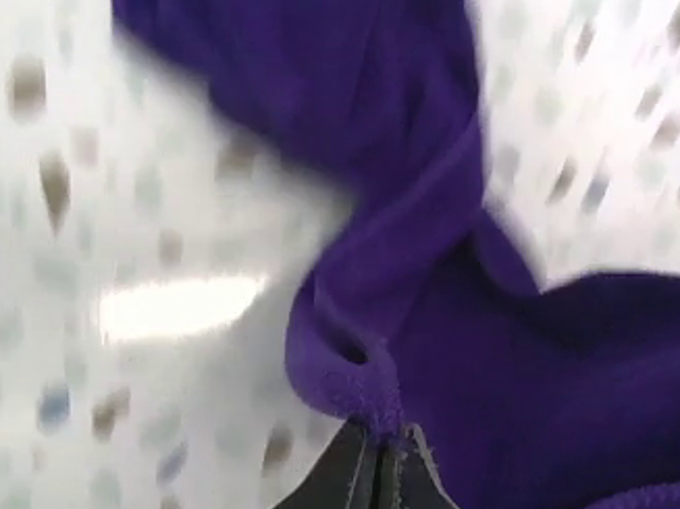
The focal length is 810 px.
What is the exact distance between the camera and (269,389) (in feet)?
1.219

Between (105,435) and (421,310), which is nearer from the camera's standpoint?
(105,435)

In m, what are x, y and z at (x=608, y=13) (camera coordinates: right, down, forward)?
(0.157, -0.141, 0.467)

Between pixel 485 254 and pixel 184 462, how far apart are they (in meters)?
0.166

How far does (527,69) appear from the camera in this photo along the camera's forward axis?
442mm

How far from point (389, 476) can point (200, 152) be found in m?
0.290

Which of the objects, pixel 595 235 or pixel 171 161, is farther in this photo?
pixel 595 235

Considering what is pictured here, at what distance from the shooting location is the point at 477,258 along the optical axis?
0.380 m

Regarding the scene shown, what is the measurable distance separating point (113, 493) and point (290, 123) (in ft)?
0.579

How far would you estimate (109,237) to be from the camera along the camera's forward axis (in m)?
0.363

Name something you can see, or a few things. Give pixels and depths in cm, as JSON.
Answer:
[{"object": "cloth", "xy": [375, 109], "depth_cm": 37.6}]

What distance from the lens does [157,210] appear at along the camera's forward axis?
1.219ft

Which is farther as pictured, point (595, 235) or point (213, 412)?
point (595, 235)

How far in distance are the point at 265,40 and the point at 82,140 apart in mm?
91

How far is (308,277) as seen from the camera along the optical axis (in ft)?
1.250

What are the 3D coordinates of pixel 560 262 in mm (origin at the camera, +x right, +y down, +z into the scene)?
(119, 5, 430)

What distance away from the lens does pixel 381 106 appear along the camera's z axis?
0.376m

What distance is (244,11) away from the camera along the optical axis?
0.372 meters
